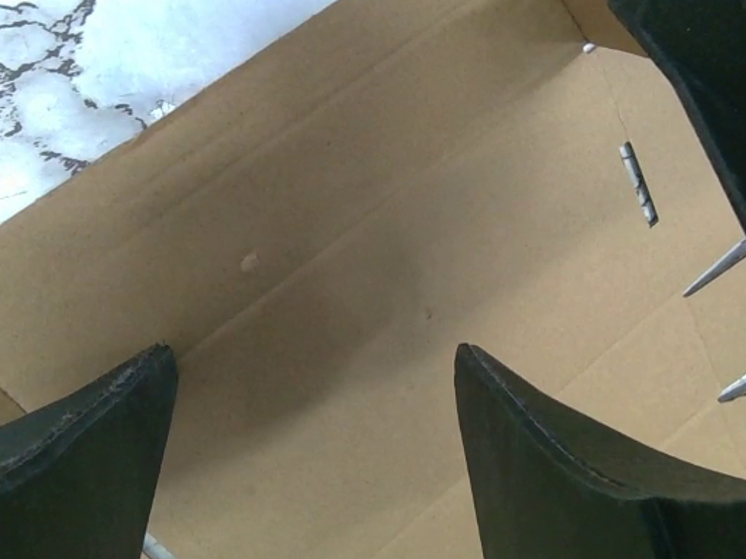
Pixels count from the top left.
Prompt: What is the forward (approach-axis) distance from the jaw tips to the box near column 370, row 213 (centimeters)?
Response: Around 3.7 centimeters forward.

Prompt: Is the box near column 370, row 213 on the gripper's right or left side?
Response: Right for the box near column 370, row 213.

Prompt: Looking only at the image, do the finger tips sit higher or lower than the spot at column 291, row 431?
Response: In the image, the finger tips appear higher than the spot at column 291, row 431.

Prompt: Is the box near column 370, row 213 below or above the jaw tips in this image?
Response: The box near column 370, row 213 appears above the jaw tips in the image.

